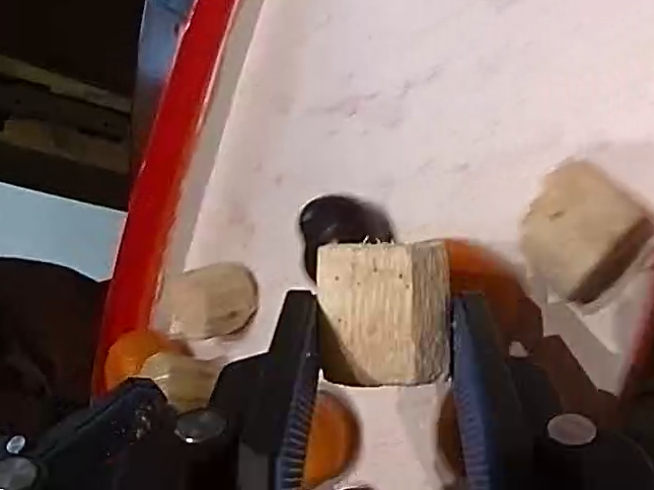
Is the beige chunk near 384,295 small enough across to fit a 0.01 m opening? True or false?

false

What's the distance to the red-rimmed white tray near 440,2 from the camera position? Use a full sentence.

The red-rimmed white tray near 440,2 appears at a camera distance of 20.8 cm.

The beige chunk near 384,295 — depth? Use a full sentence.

The camera sees the beige chunk near 384,295 at a depth of 11.7 cm.

